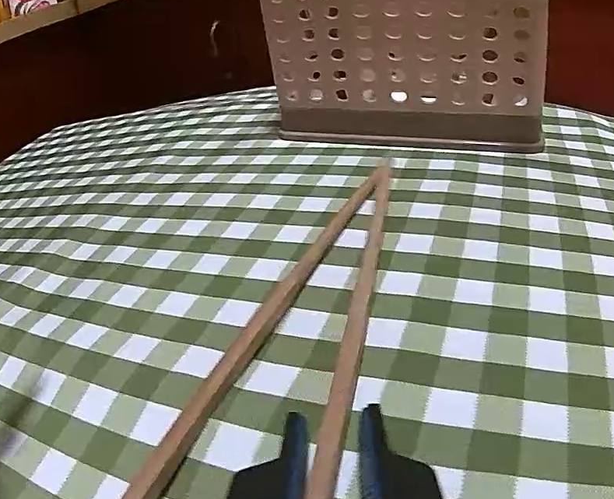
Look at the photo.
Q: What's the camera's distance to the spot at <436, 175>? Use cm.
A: It's about 26 cm away.
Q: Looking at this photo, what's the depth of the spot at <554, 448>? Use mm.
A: Approximately 112 mm.
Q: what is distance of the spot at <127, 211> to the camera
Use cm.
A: Close to 28 cm.
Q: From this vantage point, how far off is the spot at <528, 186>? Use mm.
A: The depth is 241 mm.
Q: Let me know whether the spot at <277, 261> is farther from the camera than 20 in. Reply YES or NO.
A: NO
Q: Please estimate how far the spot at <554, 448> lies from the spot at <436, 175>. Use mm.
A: 177 mm or so.
